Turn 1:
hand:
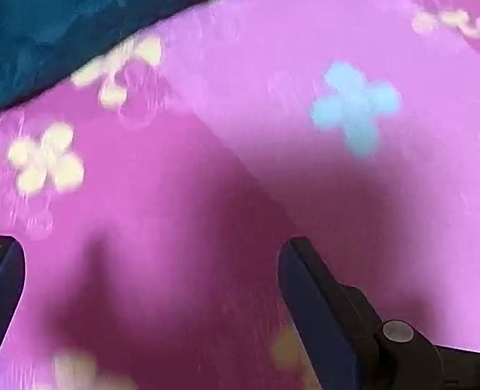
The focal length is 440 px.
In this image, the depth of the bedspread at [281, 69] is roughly 19.4 cm.
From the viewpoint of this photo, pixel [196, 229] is 17.5 cm away.
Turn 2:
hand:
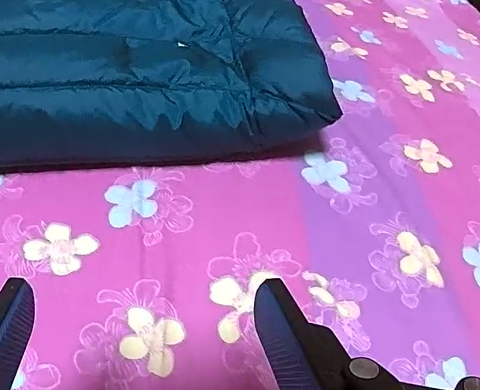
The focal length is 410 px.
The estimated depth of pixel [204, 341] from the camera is 21.4 cm.
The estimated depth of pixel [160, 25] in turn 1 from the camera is 21.0 cm.
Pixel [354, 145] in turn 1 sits 17.8 cm from the camera.
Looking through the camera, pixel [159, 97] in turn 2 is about 25.7 cm away.
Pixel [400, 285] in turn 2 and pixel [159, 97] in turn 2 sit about 19.7 cm from each other.
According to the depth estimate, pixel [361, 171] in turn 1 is 17.4 cm from the camera.
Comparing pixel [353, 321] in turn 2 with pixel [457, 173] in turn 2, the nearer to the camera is pixel [353, 321] in turn 2.
